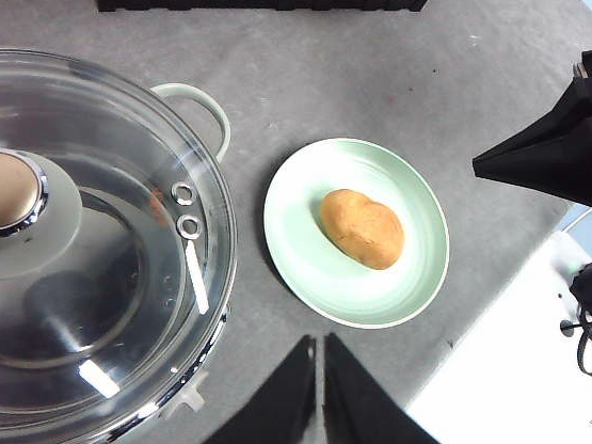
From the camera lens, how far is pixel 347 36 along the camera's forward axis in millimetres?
609

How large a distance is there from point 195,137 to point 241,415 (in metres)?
0.275

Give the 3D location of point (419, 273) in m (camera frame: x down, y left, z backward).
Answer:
(0.056, -0.133, -0.513)

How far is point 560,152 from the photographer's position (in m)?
0.291

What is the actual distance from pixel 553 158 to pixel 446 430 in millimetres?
292

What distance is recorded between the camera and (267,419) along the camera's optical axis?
8.4cm

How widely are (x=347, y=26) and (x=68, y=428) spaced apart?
534 mm

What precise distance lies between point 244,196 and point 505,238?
0.313 m

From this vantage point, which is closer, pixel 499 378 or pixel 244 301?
pixel 244 301

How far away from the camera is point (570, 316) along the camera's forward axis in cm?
54.9

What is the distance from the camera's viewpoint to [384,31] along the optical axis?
63.1 centimetres

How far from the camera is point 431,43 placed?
648 millimetres

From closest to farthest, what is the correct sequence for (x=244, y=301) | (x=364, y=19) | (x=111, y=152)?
(x=111, y=152), (x=244, y=301), (x=364, y=19)

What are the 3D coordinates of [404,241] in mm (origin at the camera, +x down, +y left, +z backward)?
(22, -119, -523)

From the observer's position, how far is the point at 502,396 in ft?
1.601

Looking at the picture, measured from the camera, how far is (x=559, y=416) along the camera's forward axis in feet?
1.629

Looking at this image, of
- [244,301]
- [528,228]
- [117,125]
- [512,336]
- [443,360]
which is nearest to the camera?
[117,125]

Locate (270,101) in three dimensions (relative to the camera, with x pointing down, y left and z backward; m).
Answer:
(-0.133, 0.028, -0.542)

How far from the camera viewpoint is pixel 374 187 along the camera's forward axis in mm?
539

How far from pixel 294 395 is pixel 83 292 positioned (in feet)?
1.048

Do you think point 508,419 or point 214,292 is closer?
point 214,292

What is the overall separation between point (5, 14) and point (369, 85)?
384 millimetres

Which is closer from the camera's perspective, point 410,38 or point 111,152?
point 111,152
